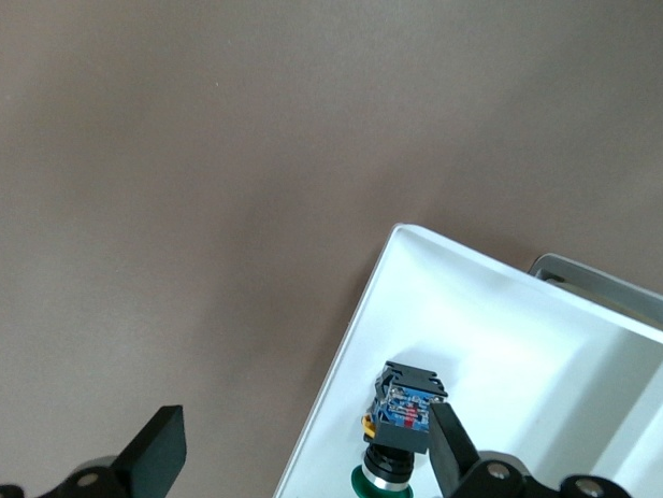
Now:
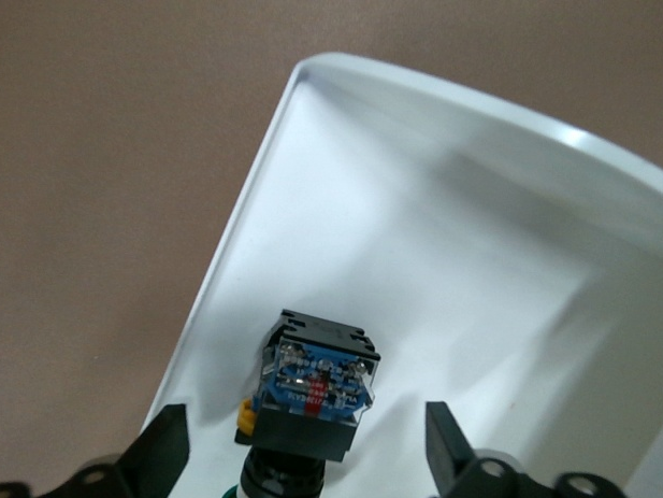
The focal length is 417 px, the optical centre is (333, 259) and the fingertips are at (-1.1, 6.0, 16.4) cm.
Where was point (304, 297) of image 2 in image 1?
[399, 354]
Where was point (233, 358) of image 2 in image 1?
[360, 390]
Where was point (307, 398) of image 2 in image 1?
[405, 417]
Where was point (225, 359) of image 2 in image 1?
[355, 391]
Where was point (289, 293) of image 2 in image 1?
[390, 352]
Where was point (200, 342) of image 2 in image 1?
[339, 381]
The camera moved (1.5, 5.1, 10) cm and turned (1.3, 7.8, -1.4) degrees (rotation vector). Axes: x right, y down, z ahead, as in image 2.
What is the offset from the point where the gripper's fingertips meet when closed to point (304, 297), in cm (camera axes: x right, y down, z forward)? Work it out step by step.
Same point in image 1: (399, 354)
Lens distortion: small
Without the rotation = (399, 354) rotated by (-1.3, -7.8, 1.4) degrees = (339, 364)
Parallax in y = 364 - 297 = 67 px
Pixels from centre = 364 - 259 = 105 px
Depth = (focal length · move down - pixels from centre · move ahead) / parallax = (417 · 5.1 - 105 · 10) / 67 = (2126.7 - 1050) / 67 = 1076.7 / 67 = 16.1 cm
Right of the camera = (x - centre x) · depth / focal length = (304 - 333) · 16.1 / 417 = -1.1 cm
Down from the camera = (y - centre y) · depth / focal length = (297 - 259) · 16.1 / 417 = 1.5 cm
From the fingertips = (right, down, depth) - fingertips = (-1.1, 1.5, 16.1) - (-1.1, 6.0, 16.4) = (0.0, -4.5, -0.3) cm
Would closing now pinch that exact spot? no
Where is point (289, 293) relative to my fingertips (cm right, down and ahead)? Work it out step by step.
Same point in image 1: (390, 352)
Lens distortion: small
Without the rotation = (390, 352) rotated by (-1.3, -7.8, 1.4) degrees = (331, 362)
Parallax in y = 362 - 293 = 69 px
Pixels from centre = 362 - 259 = 103 px
Depth = (focal length · move down - pixels from centre · move ahead) / parallax = (417 · 5.1 - 103 · 10) / 69 = (2126.7 - 1030) / 69 = 1096.7 / 69 = 15.9 cm
Right of the camera = (x - centre x) · depth / focal length = (289 - 333) · 15.9 / 417 = -1.7 cm
Down from the camera = (y - centre y) · depth / focal length = (293 - 259) · 15.9 / 417 = 1.3 cm
From the fingertips = (right, down, depth) - fingertips = (-1.7, 1.3, 15.9) - (-1.1, 6.0, 16.4) = (-0.6, -4.7, -0.5) cm
Would closing now pinch that exact spot? no
